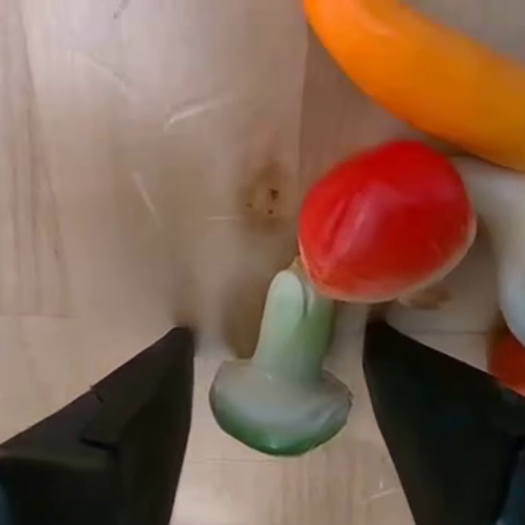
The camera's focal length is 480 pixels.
[INFO] TCP-closest the orange pepper seen at (469, 95) or the green-stemmed mushroom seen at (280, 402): The green-stemmed mushroom
[INFO] required lateral move for the tomato seen at (385, 217): Right
[INFO] tool-frame up/down offset to the tomato seen at (385, 217): Up: 0.04 meters
